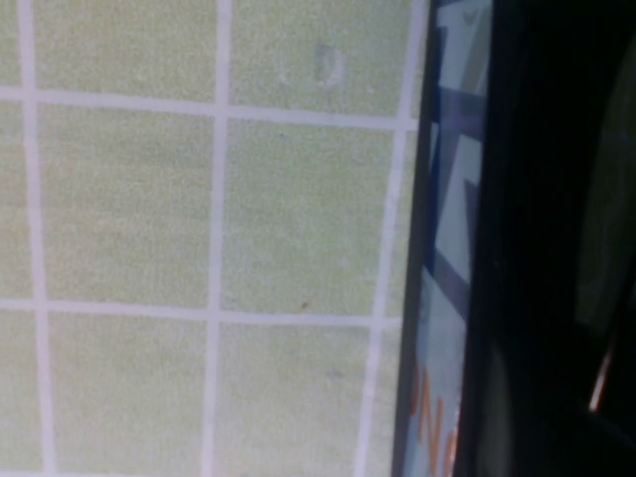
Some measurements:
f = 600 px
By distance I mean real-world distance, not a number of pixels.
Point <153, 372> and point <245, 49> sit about 8.3 centimeters from each other.
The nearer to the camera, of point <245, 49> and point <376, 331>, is point <245, 49>.
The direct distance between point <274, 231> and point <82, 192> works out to 4.5 centimeters.
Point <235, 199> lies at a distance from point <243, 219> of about 0.5 centimeters.
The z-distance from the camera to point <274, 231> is 14.6 centimeters.
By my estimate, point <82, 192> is 14.1 centimeters from the camera.
